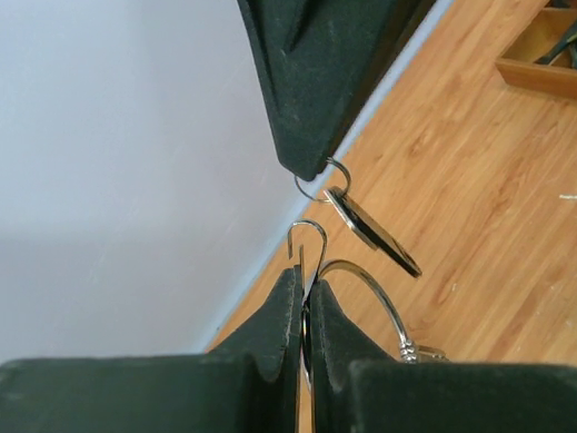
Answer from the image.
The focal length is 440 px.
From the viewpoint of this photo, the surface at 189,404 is three centimetres away.
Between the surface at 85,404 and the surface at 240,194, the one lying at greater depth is the surface at 240,194.
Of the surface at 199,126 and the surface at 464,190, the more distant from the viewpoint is the surface at 199,126.
